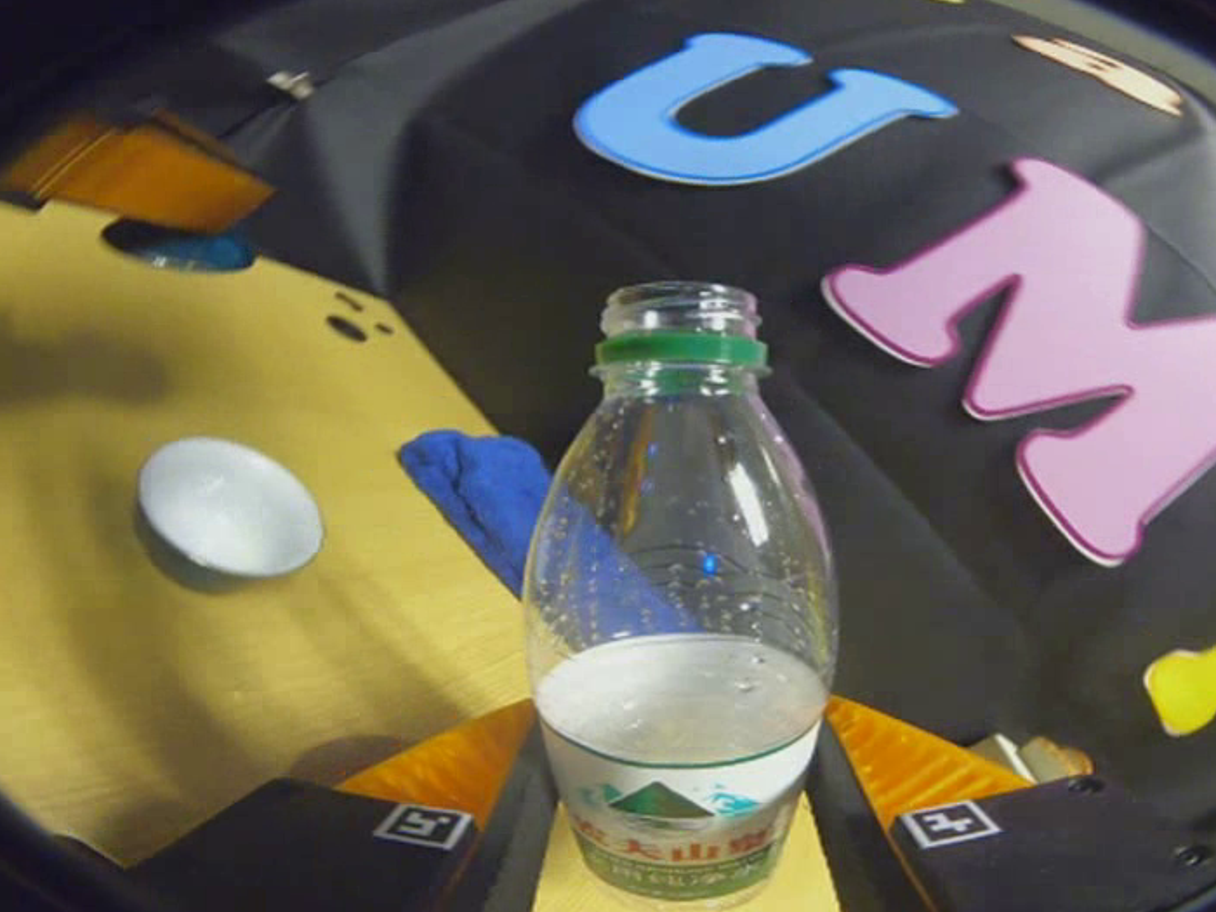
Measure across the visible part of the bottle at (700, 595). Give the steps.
Actual span: about 6.1 cm
Edge pixels: (523, 595), (834, 595)
Apparent span = 834 - 523 = 311 px
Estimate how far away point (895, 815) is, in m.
0.085
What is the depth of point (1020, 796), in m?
0.076
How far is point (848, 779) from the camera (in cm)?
10.2
